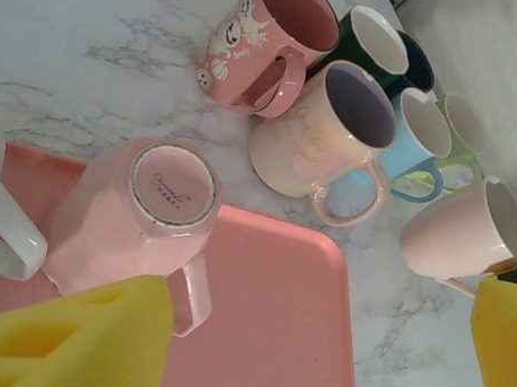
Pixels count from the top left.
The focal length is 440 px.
> Suppose the thin pink handle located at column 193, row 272 and the pink mug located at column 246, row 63 were shifted, keeping their distances from the camera, so it looked straight through both. Which would be in front, the pink mug or the thin pink handle?
The thin pink handle.
> Which of the pink mug or the thin pink handle could the wrist camera touch with a longer straight move?
The pink mug.
